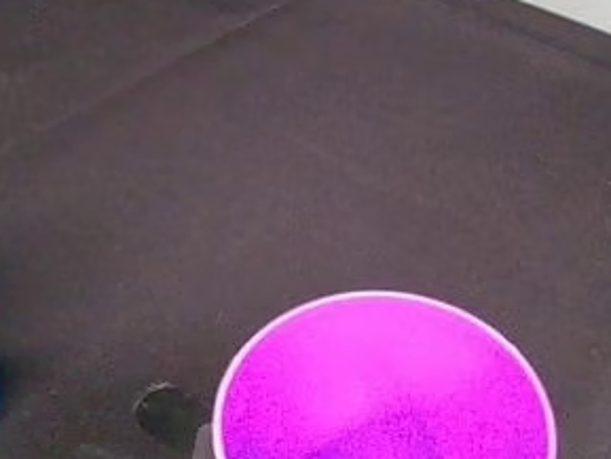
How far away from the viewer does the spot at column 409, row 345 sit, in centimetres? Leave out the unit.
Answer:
17.8
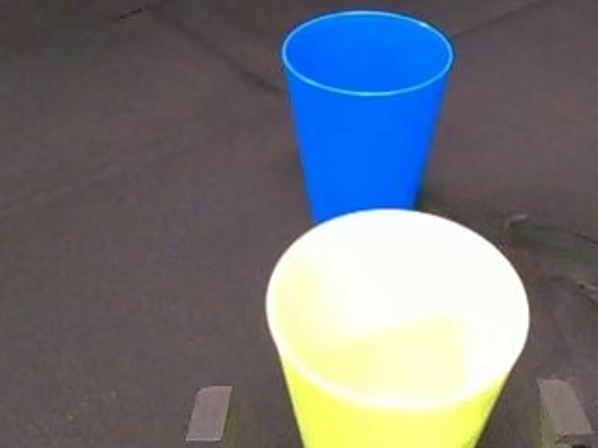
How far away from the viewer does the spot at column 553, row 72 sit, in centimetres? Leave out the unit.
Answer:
41.3
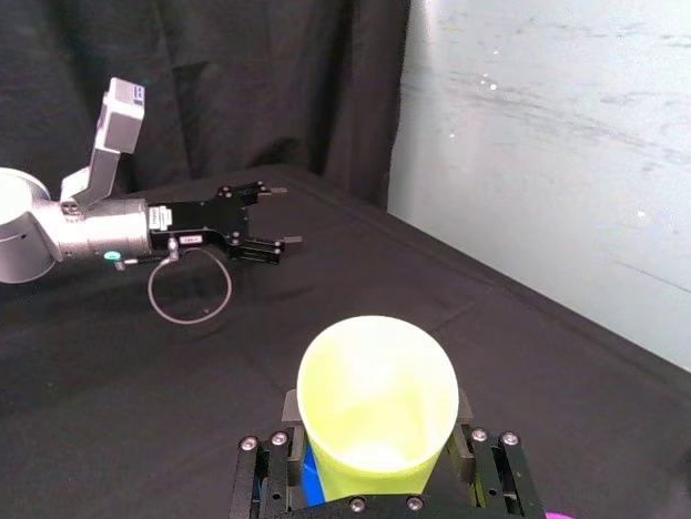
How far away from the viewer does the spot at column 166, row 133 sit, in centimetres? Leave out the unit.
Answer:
83.7
